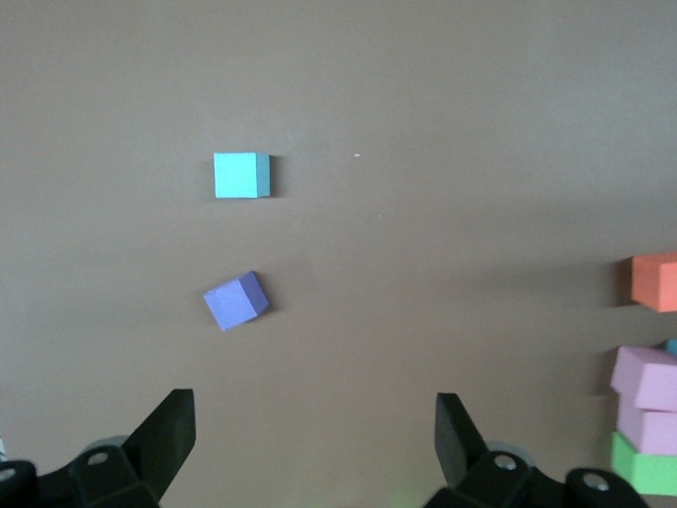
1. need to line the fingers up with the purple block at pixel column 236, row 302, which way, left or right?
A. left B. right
A. left
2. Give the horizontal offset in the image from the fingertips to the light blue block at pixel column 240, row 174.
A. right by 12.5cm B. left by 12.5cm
B. left by 12.5cm
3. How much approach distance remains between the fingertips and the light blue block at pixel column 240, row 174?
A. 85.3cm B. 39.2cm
B. 39.2cm
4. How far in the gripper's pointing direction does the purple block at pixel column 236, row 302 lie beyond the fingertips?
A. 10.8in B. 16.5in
B. 16.5in
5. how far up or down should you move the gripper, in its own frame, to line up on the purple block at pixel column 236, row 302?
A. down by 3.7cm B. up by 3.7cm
A. down by 3.7cm
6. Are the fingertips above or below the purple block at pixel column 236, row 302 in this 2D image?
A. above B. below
B. below
